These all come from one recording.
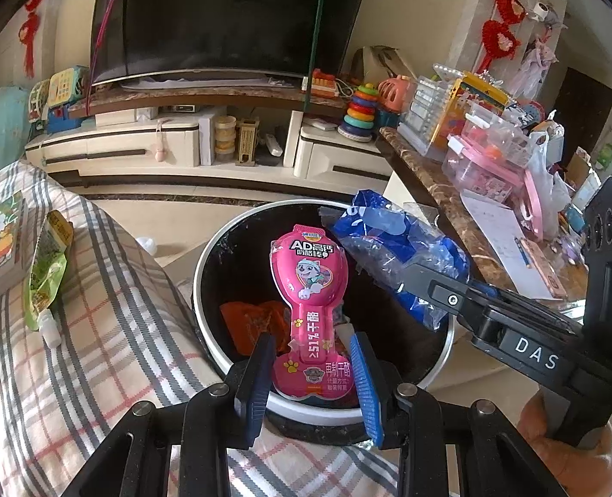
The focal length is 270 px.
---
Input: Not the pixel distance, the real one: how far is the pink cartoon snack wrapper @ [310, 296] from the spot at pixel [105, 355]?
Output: 16 centimetres
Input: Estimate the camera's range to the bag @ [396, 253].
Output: 15 centimetres
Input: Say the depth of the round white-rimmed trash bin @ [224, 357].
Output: 14 centimetres
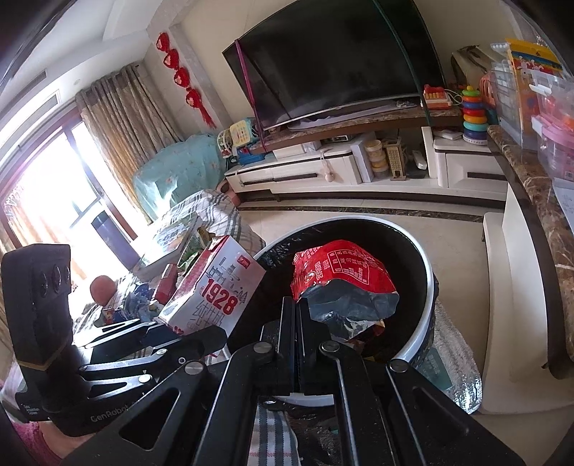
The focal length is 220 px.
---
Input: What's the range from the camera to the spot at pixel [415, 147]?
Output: 100 centimetres
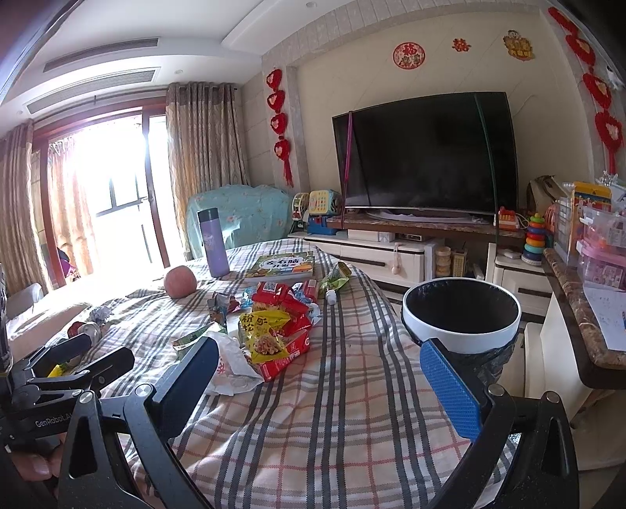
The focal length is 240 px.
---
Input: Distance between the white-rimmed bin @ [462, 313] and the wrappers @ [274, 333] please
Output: 36 centimetres
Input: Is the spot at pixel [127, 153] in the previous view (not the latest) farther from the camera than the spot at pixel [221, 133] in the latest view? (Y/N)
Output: N
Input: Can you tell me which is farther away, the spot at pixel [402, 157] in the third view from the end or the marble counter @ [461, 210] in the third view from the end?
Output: the spot at pixel [402, 157] in the third view from the end
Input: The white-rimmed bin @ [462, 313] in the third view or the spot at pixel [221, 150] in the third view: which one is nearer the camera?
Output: the white-rimmed bin @ [462, 313] in the third view
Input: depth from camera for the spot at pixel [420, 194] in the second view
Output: 90 centimetres
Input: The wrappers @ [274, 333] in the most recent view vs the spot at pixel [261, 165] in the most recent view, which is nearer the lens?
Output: the wrappers @ [274, 333] in the most recent view
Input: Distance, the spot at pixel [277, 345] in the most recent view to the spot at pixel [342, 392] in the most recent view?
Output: 9 centimetres
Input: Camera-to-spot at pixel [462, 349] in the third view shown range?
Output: 25 centimetres
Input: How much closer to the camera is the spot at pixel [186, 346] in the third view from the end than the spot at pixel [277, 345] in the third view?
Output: 11 centimetres
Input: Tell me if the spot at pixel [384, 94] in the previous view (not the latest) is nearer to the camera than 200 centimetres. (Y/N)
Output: Y
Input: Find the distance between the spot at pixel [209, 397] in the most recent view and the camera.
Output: 24 centimetres
